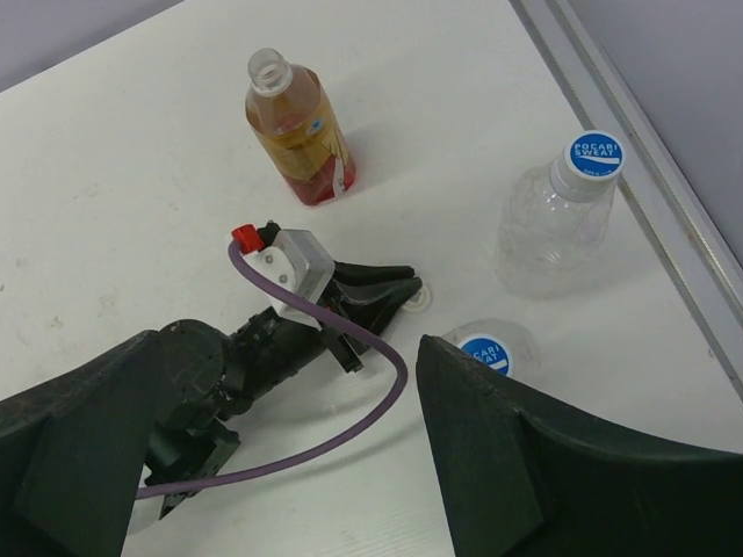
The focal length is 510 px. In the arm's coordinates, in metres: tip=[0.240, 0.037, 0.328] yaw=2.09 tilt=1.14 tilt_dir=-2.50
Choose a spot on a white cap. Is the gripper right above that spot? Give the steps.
White cap: pixel (586, 167)
Where the gripper would land: (389, 384)
Offset right in the picture: about 0.122 m
Offset up in the picture: about 0.097 m
Picture right, in the arm's axes = (cos(yaw), sin(yaw)) = (cos(2.09), sin(2.09)) = (-0.496, 0.868)
Picture up, in the arm's axes = (-sin(yaw), cos(yaw)) = (-0.868, -0.496)
Move = offset right * picture right + offset up * picture up = 0.122 * (-0.496, 0.868) + 0.097 * (-0.868, -0.496) = (-0.145, 0.058) m
New position = tip + move = (0.240, 0.037) + (-0.145, 0.058) = (0.095, 0.095) m
Distance to move = sqrt((-0.145)^2 + 0.058^2) = 0.156 m
Lined up (within 0.02 m)? 0.156 >= 0.02, so no
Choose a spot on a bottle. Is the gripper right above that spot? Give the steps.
Bottle: pixel (289, 110)
Where the gripper would land: (389, 384)
Offset right in the picture: about -0.052 m
Offset up in the picture: about 0.197 m
Picture right, in the arm's axes = (cos(yaw), sin(yaw)) = (cos(2.09), sin(2.09)) = (-0.496, 0.868)
Picture up, in the arm's axes = (-sin(yaw), cos(yaw)) = (-0.868, -0.496)
Move = offset right * picture right + offset up * picture up = -0.052 * (-0.496, 0.868) + 0.197 * (-0.868, -0.496) = (-0.145, -0.143) m
New position = tip + move = (0.240, 0.037) + (-0.145, -0.143) = (0.095, -0.106) m
Distance to move = sqrt((-0.145)^2 + (-0.143)^2) = 0.204 m
Lined up (within 0.02 m)? 0.204 >= 0.02, so no
